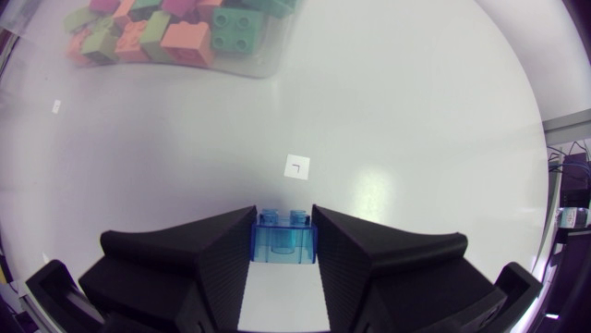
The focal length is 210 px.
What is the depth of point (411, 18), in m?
0.172
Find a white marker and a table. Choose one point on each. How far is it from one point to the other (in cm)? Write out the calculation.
White marker: at (295, 166), depth: about 14.1 cm
Table: at (416, 139), depth: about 15.3 cm
Offset in the image plane: about 10.6 cm
Depth offset = 15.3 - 14.1 = 1.2 cm
Distance = sqrt(offset in the image plane^2 + depth offset^2) = sqrt(10.6^2 + 1.2^2) = 10.7 cm
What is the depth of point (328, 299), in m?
0.070
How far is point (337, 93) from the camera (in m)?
0.150
